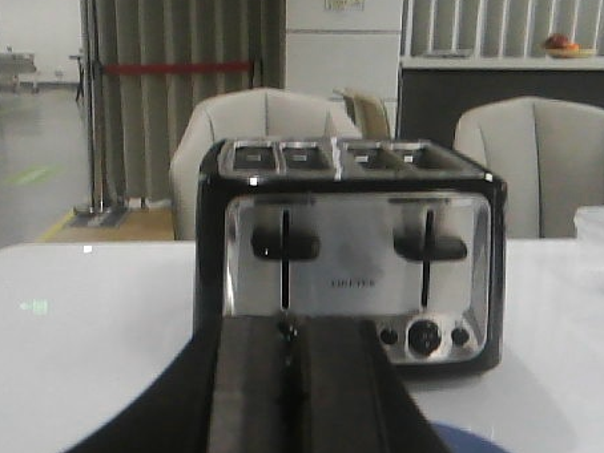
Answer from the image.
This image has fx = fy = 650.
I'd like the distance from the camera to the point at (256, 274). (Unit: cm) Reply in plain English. I'd say 52.7 centimetres.
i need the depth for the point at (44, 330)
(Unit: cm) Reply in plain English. About 65.6 centimetres from the camera.
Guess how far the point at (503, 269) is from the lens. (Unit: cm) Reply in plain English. I'd say 54.5 centimetres.
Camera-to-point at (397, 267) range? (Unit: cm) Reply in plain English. Roughly 53.6 centimetres from the viewpoint.
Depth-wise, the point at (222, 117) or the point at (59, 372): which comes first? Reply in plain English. That would be the point at (59, 372).
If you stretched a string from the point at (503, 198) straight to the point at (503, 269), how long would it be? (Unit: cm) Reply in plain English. It's about 6.0 centimetres.
